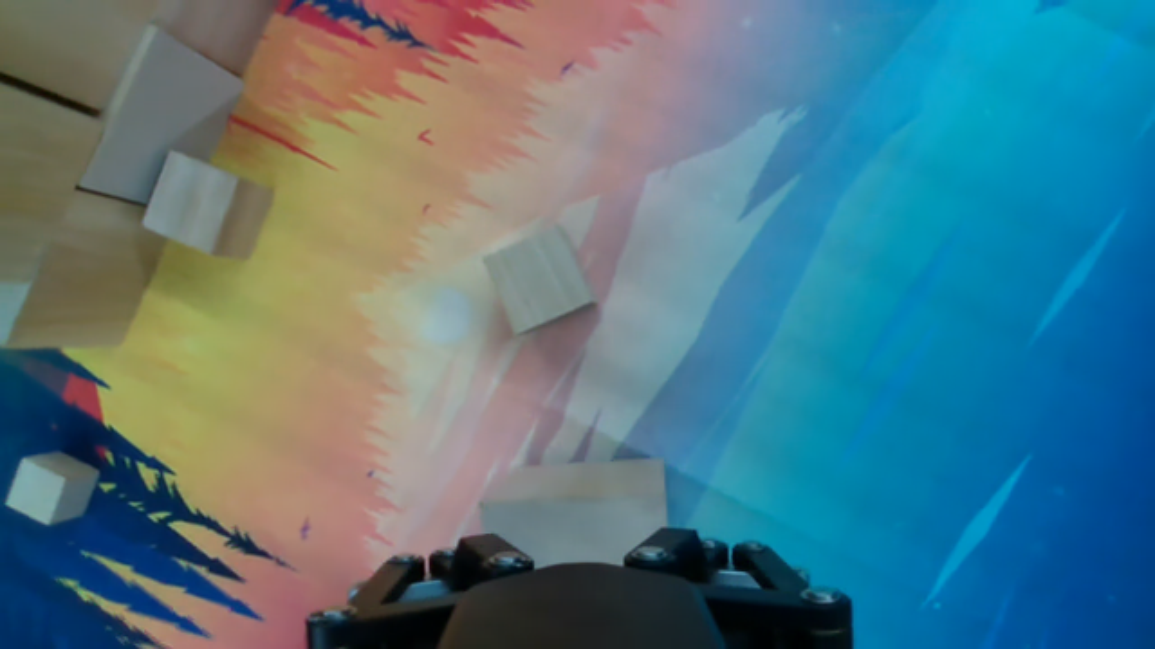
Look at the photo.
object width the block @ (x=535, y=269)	3.0 cm
